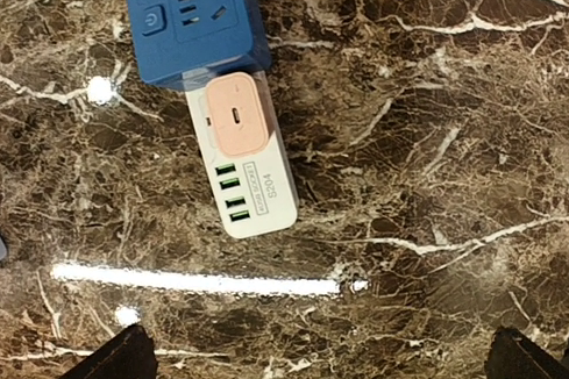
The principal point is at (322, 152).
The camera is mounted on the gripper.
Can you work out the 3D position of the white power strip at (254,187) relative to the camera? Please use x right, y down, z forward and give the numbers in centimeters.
-4.2, 2.2, 24.4
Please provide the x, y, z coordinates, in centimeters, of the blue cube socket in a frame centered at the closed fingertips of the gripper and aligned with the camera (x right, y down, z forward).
-6.0, -11.8, 8.0
